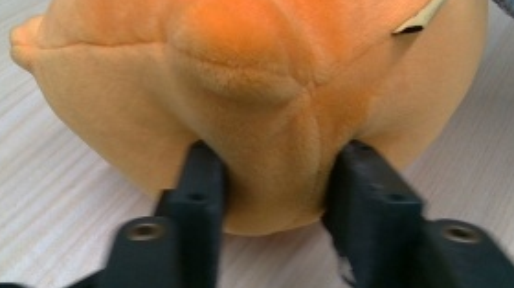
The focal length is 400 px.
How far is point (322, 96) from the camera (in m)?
0.08
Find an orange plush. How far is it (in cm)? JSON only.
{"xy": [234, 39], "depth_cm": 7.4}
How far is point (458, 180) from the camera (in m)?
0.15
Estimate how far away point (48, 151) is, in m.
0.18
